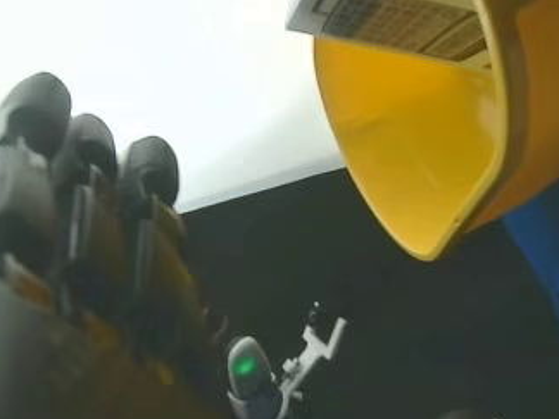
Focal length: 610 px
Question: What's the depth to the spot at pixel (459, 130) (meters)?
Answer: Approximately 0.421m.

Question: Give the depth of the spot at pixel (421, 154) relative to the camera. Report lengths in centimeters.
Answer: Approximately 43.0cm.

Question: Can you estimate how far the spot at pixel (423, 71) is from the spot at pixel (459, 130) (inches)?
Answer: Approximately 1.9in.

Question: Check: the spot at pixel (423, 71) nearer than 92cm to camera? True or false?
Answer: True.

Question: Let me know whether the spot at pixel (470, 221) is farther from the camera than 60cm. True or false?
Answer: False.

